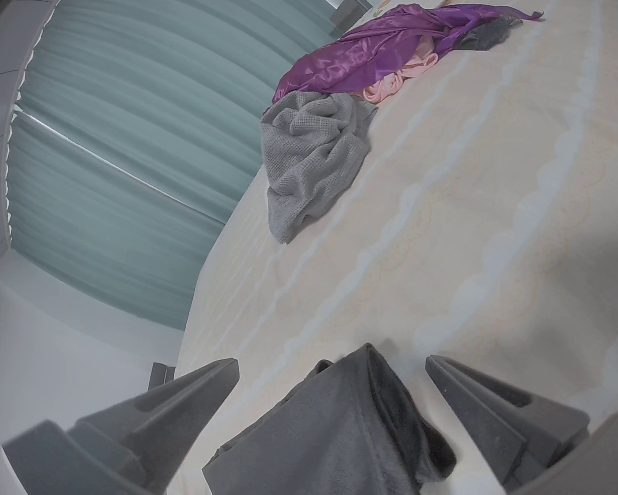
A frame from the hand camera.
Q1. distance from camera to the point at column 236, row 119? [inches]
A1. Depth: 47.3in.

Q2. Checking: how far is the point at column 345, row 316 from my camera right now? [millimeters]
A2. 150mm or so.

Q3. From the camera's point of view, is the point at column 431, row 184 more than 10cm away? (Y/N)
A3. Y

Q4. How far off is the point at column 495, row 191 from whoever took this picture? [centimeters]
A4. Roughly 9.2cm.

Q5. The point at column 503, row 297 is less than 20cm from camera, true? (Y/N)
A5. Y

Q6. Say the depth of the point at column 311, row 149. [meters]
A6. Approximately 0.224m.

